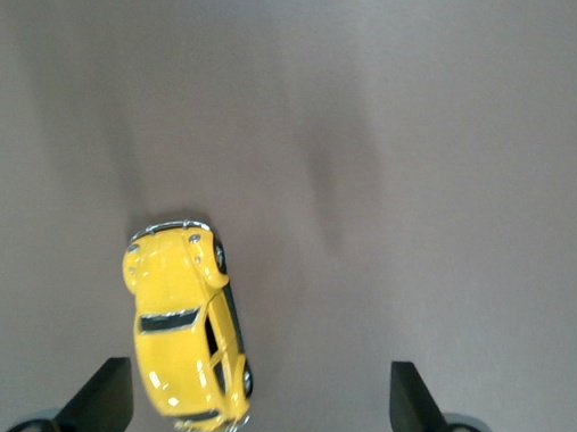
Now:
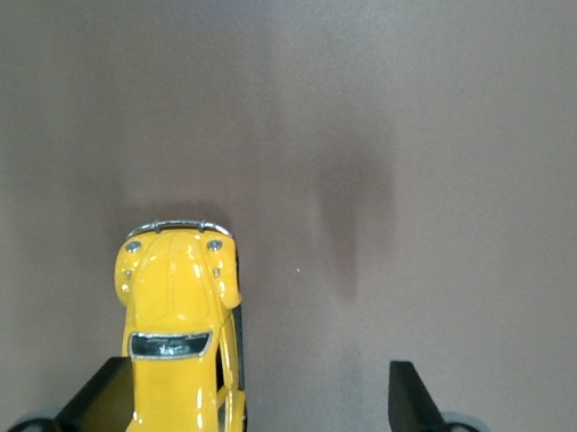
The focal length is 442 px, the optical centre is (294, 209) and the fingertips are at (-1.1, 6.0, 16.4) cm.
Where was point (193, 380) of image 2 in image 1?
[189, 346]
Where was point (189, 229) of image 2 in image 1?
[176, 228]
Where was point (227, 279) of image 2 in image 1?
[208, 264]
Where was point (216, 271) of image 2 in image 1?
[197, 259]
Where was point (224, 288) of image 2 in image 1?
[209, 272]
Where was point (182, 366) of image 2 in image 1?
[179, 337]
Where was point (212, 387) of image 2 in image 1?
[205, 350]
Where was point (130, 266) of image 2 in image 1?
[133, 264]
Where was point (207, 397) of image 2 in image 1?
[203, 359]
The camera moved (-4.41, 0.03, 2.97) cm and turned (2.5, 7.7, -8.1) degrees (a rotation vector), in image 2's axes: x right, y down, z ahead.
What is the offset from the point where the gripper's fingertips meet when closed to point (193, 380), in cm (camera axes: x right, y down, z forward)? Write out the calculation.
Same point in image 1: (189, 346)
Lens distortion: small
Without the rotation = (189, 346) rotated by (-2.5, -7.7, 8.1) degrees = (101, 353)
Shift in x = 101 - 193 = -92 px
Pixels from centre = 101 - 294 = -193 px
Depth = (focal length * move right - pixels from centre * move ahead) / shift = (442 * (-4.41) - (-193) * 2.97) / (-92) = (-1949.22 - (-573.21)) / (-92) = -1376.01 / (-92) = 15.0 cm
Right of the camera = (x - centre x) * depth / focal length = (193 - 294) * 15.0 / 442 = -3.4 cm
Down from the camera = (y - centre y) * depth / focal length = (380 - 209) * 15.0 / 442 = 5.8 cm
Offset = (right, down, depth) - fingertips = (-3.4, 5.8, 15.0) - (-1.1, 6.0, 16.4) = (-2.3, -0.2, -1.4) cm
If I closed now, would that point be between the fingertips? maybe
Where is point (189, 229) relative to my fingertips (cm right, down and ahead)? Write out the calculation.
Same point in image 1: (176, 228)
Lens distortion: small
Without the rotation = (176, 228) rotated by (-2.5, -7.7, 8.1) degrees = (106, 227)
Shift in x = 106 - 189 = -83 px
Pixels from centre = 106 - 294 = -188 px
Depth = (focal length * move right - pixels from centre * move ahead) / shift = (442 * (-4.41) - (-188) * 2.97) / (-83) = (-1949.22 - (-558.36)) / (-83) = -1390.86 / (-83) = 16.8 cm
Right of the camera = (x - centre x) * depth / focal length = (189 - 294) * 16.8 / 442 = -4.0 cm
Down from the camera = (y - centre y) * depth / focal length = (229 - 209) * 16.8 / 442 = 0.8 cm
Offset = (right, down, depth) - fingertips = (-4.0, 0.8, 16.8) - (-1.1, 6.0, 16.4) = (-2.9, -5.2, 0.4) cm
If I closed now, would that point be between the fingertips? no
